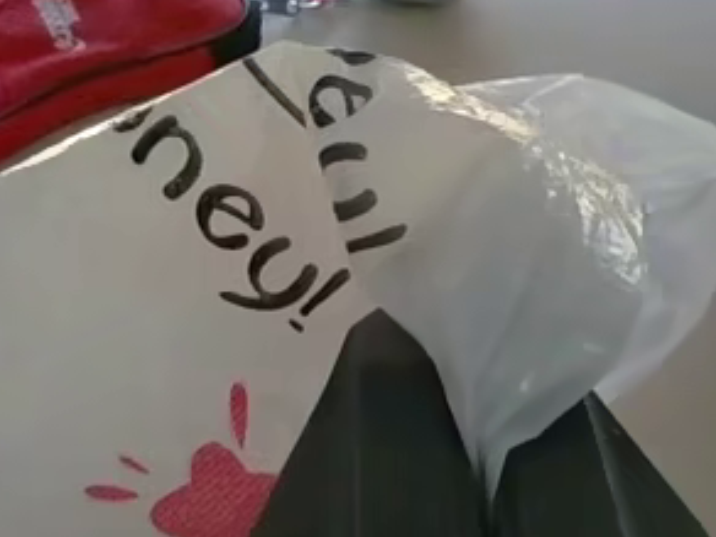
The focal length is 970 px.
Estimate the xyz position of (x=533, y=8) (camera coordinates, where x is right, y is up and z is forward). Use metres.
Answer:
(0.084, 0.125, 0.464)

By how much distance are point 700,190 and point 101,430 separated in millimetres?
75

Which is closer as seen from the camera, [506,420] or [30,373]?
[506,420]

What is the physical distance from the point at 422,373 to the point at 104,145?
7.0cm

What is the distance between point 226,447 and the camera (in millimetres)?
115

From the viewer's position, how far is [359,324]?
0.272 feet

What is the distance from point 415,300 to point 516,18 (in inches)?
15.76

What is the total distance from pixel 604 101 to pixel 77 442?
0.074 m

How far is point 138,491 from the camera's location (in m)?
0.116

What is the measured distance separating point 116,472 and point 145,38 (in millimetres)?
296

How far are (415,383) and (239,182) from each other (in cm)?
4.9

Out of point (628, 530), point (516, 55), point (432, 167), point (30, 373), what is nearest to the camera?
point (628, 530)

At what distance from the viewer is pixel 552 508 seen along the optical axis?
65mm

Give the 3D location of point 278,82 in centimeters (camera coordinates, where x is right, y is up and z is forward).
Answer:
(-1.0, 2.4, 12.2)

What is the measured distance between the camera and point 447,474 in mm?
67

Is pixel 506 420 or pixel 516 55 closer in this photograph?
pixel 506 420

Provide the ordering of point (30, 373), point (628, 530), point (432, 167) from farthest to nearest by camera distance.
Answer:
point (30, 373), point (432, 167), point (628, 530)

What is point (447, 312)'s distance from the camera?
78 millimetres

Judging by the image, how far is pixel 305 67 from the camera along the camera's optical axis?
118mm

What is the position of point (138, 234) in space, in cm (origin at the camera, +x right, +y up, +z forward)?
(-2.7, 0.4, 12.1)

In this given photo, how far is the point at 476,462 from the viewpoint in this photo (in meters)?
0.070

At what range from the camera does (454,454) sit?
0.227 ft
